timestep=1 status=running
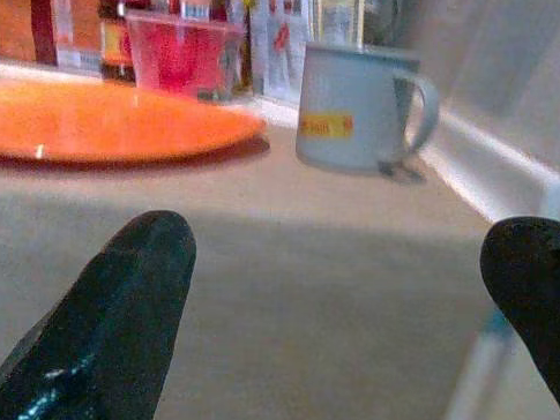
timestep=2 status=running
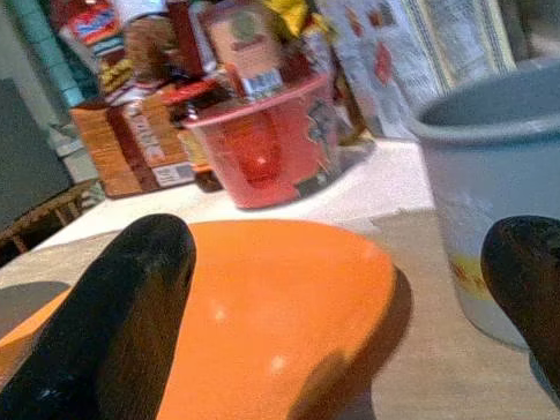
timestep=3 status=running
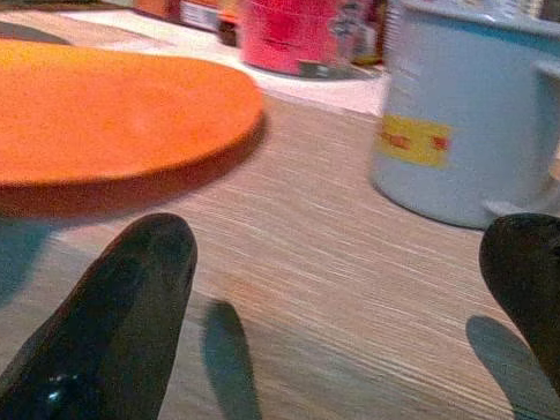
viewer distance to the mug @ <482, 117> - 16.6 centimetres.
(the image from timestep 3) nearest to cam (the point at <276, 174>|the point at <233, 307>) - The point at <233, 307>.
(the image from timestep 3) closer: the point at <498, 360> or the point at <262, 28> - The point at <498, 360>.
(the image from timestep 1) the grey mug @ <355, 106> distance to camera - 29.7 centimetres.
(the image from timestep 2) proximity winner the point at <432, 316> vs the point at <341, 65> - The point at <432, 316>.
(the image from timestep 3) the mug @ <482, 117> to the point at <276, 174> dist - 9.2 centimetres.
